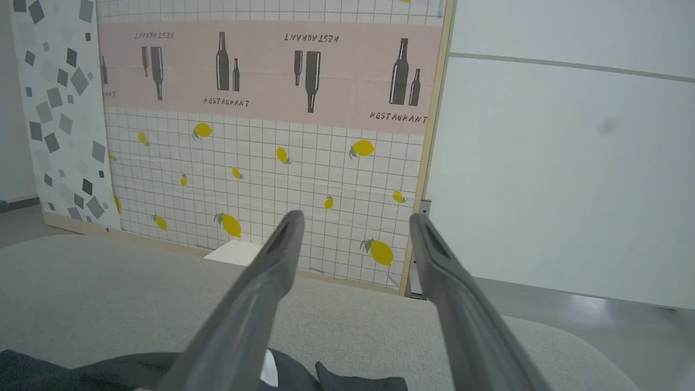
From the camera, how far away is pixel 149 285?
404 millimetres

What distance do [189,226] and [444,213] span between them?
1049 mm

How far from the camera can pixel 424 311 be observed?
0.42 metres

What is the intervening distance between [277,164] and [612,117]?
1.17m

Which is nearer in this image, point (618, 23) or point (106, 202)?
point (618, 23)

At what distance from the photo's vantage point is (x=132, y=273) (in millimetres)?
433

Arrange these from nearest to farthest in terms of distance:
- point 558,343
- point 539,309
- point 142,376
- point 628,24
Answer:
1. point 142,376
2. point 558,343
3. point 628,24
4. point 539,309

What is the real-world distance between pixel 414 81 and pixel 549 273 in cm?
90.9

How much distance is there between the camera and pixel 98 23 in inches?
38.25

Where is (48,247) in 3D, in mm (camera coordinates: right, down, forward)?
(-578, 105, 492)

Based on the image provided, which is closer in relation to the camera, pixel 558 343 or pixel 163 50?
pixel 558 343

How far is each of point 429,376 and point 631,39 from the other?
3.996ft

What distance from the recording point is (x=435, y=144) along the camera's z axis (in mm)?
1006

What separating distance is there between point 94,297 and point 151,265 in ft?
0.35

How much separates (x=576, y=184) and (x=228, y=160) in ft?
4.17

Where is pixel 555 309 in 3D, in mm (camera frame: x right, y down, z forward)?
(858, 473, 1067)

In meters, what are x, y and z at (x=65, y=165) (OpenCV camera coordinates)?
(-1.287, -0.132, 1.177)

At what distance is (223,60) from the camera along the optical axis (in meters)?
0.91

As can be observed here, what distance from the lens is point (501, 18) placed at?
879mm

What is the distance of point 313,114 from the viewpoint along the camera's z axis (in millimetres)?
888

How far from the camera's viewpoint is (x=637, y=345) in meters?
0.94

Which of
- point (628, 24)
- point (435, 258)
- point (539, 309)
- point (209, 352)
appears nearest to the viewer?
point (209, 352)

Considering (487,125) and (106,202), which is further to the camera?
(106,202)
